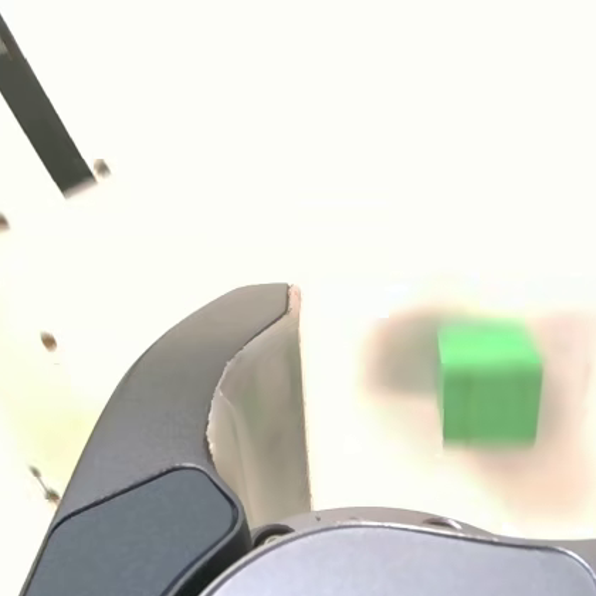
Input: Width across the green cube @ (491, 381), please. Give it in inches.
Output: 1.7
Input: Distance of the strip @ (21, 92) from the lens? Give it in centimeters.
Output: 24.5
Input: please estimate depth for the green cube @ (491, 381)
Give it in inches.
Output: 9.2
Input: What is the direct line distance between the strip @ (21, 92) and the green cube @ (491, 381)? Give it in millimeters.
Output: 242
